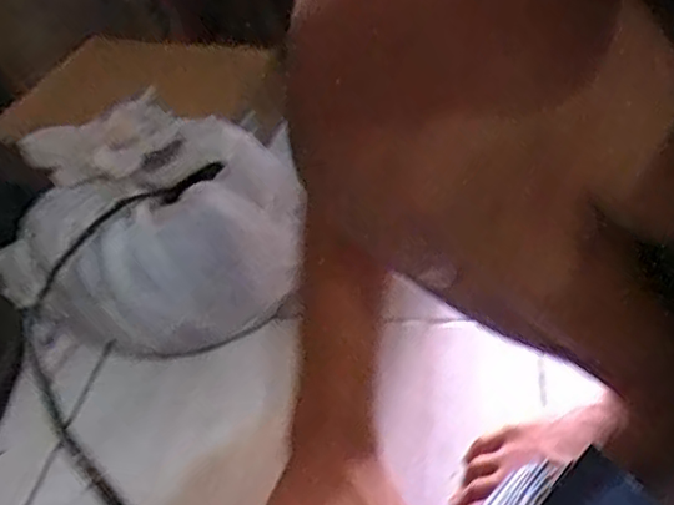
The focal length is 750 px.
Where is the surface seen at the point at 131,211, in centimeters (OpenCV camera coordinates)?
(-16.5, -3.3, 61.8)

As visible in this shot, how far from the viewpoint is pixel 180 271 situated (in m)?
0.600

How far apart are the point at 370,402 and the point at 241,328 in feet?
0.906

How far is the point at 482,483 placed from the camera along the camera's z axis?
0.534m

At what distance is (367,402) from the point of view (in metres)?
0.410

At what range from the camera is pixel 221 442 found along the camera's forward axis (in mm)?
608

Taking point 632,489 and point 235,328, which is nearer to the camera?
point 632,489

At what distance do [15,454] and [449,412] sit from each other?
35.1cm

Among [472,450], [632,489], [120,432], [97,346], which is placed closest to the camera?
[632,489]

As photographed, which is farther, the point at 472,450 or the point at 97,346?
the point at 97,346

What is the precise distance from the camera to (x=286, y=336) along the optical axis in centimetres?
66.6

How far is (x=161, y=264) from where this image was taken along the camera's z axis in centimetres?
59.7

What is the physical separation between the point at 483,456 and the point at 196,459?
0.225 meters

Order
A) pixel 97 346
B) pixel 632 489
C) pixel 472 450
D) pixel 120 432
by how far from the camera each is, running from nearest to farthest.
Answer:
pixel 632 489
pixel 472 450
pixel 120 432
pixel 97 346

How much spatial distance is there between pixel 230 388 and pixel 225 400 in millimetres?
13

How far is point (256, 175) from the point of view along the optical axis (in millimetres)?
624

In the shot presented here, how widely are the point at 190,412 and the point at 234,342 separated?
74mm

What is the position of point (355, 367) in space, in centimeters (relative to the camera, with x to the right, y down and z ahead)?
(1.0, 6.3, 41.0)

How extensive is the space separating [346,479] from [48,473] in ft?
1.086

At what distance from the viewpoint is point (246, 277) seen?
643 millimetres

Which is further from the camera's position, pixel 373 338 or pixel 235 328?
pixel 235 328

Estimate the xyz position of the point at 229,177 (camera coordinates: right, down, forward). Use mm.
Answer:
(-89, -62, 625)

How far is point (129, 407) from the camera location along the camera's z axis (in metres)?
0.649
